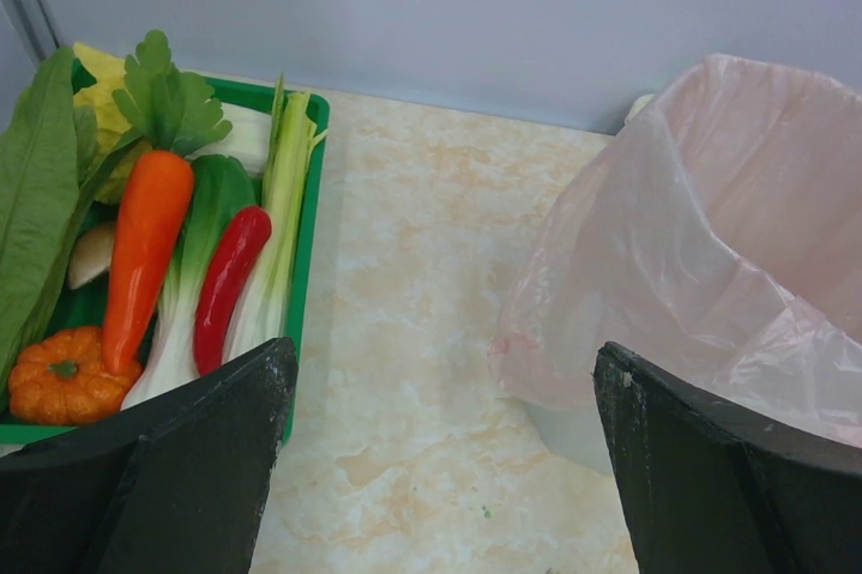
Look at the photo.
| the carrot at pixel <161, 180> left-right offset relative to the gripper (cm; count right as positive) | -21 |
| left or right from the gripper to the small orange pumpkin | left |
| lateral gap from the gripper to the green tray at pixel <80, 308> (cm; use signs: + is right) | -29 |
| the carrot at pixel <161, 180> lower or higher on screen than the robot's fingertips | higher |
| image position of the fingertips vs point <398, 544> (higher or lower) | higher |
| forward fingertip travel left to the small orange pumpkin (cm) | 8 |
